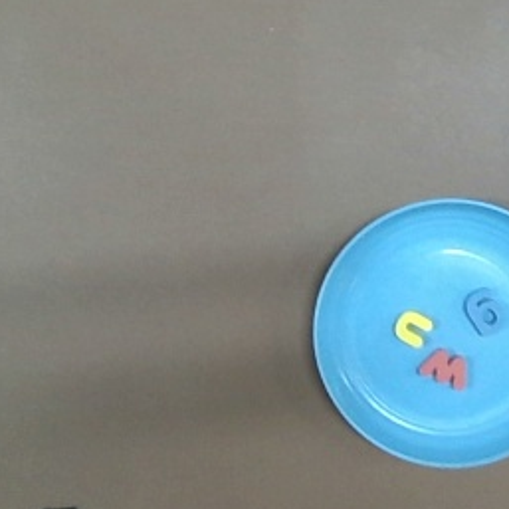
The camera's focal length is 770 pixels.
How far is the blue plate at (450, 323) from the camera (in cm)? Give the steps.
Real span: about 19.5 cm
Edge pixels: (450, 201), (450, 466)
Apparent span = 466 - 201 = 265 px
Distance from the camera = focal length * real span / apparent span = 770 * 19.5 / 265 = 56.7 cm
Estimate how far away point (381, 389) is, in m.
0.576
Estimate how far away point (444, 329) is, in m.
0.570
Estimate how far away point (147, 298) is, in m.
0.589
